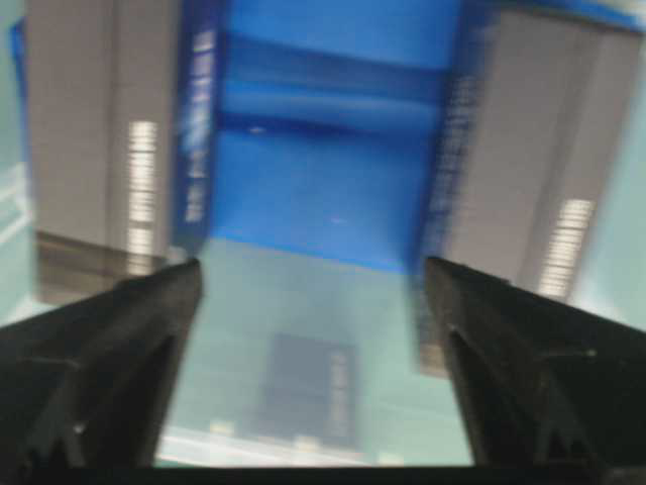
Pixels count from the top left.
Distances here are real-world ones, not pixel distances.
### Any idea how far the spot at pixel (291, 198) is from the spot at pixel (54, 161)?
My estimate is 11.4 cm.

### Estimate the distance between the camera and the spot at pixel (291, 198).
Roughly 32.0 cm.

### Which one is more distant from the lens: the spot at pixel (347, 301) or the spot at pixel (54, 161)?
The spot at pixel (347, 301).

